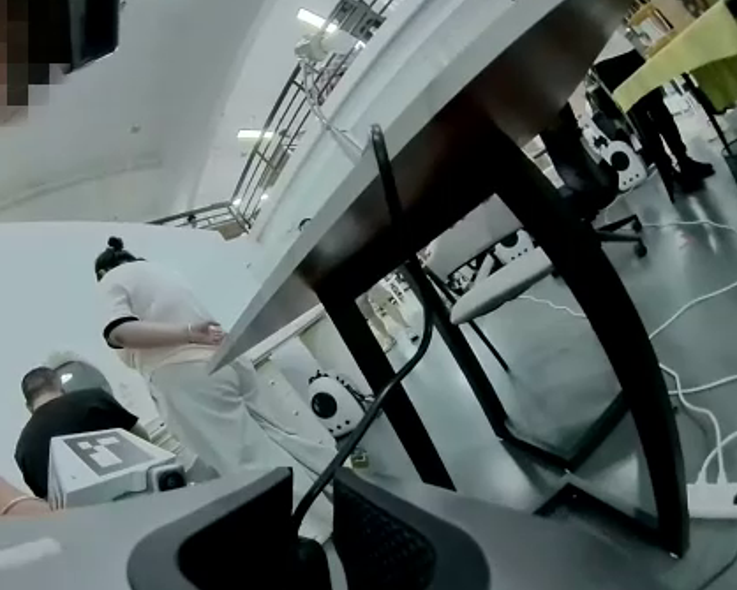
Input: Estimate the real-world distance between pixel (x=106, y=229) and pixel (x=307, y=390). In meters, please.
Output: 2.04
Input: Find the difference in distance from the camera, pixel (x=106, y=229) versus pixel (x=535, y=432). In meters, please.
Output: 0.75
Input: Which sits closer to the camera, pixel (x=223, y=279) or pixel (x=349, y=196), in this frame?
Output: pixel (x=349, y=196)
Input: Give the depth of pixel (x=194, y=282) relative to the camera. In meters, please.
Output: 1.82
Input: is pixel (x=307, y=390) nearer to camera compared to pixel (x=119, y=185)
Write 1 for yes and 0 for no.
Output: 1
